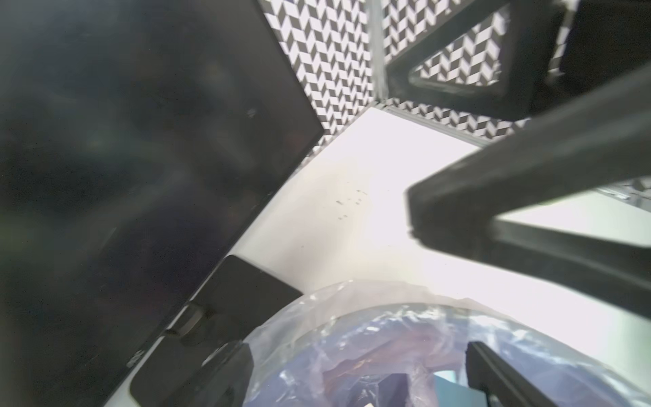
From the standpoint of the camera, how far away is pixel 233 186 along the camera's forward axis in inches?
9.01

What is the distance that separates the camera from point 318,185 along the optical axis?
53.9 centimetres

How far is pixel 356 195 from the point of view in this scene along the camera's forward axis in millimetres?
502

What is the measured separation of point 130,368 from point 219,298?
0.21 m

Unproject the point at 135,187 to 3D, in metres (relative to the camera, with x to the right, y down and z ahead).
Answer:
(-0.154, -0.016, 0.175)

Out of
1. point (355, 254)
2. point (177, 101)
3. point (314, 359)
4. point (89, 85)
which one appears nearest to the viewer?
point (314, 359)

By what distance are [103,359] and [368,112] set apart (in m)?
0.67

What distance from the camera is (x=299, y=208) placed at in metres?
0.51

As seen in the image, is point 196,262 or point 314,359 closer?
point 314,359

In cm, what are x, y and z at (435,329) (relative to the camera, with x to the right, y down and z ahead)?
(5.2, 5.8, 11.8)

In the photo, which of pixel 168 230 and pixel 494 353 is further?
pixel 168 230

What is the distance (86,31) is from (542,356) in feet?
0.98

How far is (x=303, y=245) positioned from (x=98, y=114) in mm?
345

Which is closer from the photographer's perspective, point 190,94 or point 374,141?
point 190,94

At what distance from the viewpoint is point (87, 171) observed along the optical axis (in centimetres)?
15.4

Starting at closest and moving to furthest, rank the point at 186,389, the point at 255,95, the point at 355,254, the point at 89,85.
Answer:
the point at 186,389, the point at 89,85, the point at 255,95, the point at 355,254

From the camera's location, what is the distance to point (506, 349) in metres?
0.11

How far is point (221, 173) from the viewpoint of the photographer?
218 millimetres

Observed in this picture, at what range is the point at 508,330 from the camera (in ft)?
0.35

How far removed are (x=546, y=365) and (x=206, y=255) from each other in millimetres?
260

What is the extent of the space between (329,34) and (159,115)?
18.24 inches

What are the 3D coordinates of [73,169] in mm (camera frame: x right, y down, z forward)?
(-172, -26, 149)

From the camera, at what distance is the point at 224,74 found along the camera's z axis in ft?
0.64
